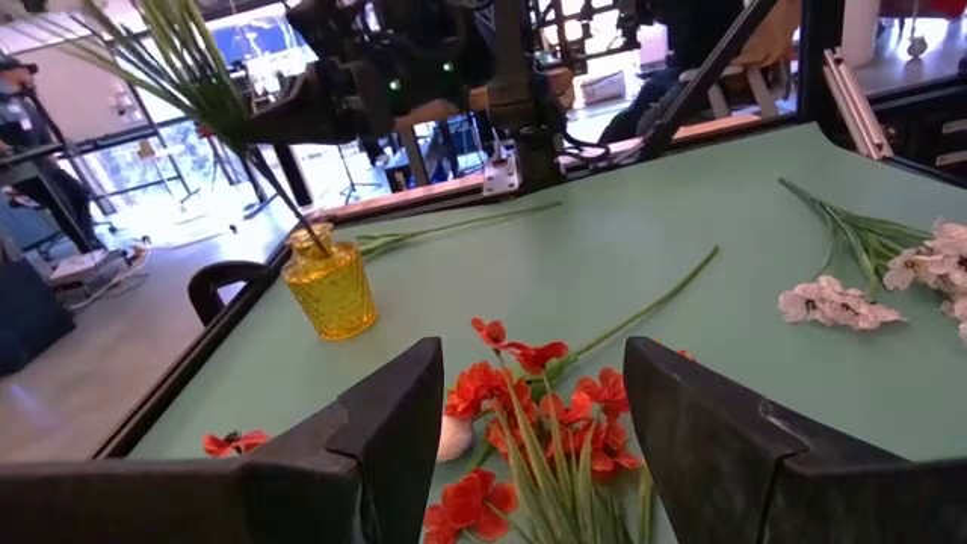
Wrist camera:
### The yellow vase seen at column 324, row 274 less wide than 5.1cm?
no

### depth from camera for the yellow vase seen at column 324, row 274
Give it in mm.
Depth: 433mm.

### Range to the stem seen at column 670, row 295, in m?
Approximately 0.394m.

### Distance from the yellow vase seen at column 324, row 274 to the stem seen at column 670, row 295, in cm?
approx 29.5cm

